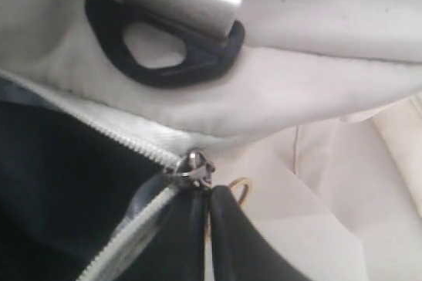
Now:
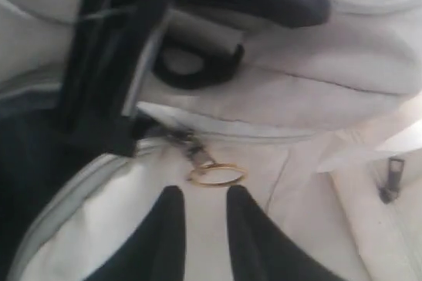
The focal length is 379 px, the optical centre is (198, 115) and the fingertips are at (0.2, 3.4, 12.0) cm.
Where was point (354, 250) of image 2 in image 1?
[413, 210]
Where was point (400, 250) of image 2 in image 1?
out of view
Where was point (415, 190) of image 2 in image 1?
out of view
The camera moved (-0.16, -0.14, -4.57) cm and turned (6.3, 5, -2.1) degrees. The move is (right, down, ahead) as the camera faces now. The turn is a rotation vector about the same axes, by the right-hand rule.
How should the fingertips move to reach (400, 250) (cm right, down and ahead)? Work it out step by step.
In image 1: out of view, so can't triangulate
Depth ≈ 28.1 cm
Right of the camera ≈ 14.8 cm
Down from the camera ≈ 9.9 cm
From the fingertips = (right, down, depth) − fingertips = (14.8, 9.9, 28.1) − (0.2, 3.4, 12.0) = (14.6, 6.5, 16.1) cm
Between the fingers? no
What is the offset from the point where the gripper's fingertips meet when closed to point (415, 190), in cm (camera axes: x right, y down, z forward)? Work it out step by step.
In image 1: out of view, so can't triangulate
Depth ≈ 29.0 cm
Right of the camera ≈ 16.4 cm
Down from the camera ≈ 5.7 cm
From the fingertips = (right, down, depth) − fingertips = (16.4, 5.7, 29.0) − (0.2, 3.4, 12.0) = (16.2, 2.3, 17.0) cm
Between the fingers? no
